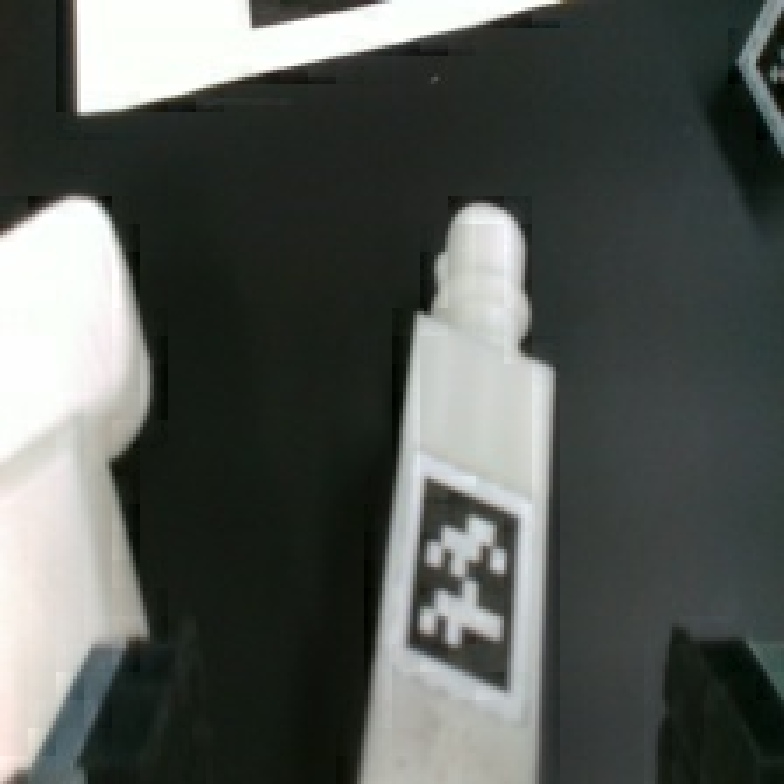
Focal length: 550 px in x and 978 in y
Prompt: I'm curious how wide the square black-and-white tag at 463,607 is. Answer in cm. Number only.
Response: 2.4

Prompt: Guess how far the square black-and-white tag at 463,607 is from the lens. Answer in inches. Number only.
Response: 4.1

